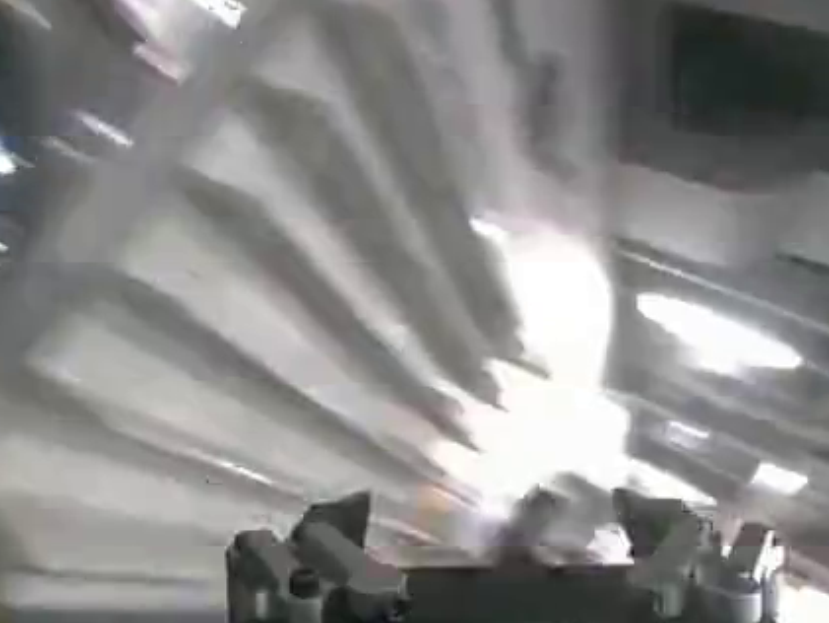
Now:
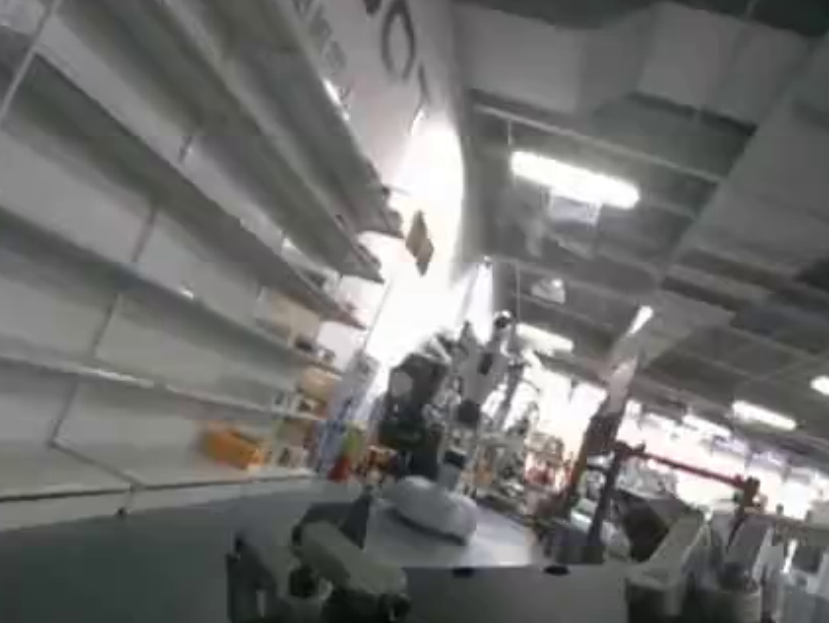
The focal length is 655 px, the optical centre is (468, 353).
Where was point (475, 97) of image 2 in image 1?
[621, 244]
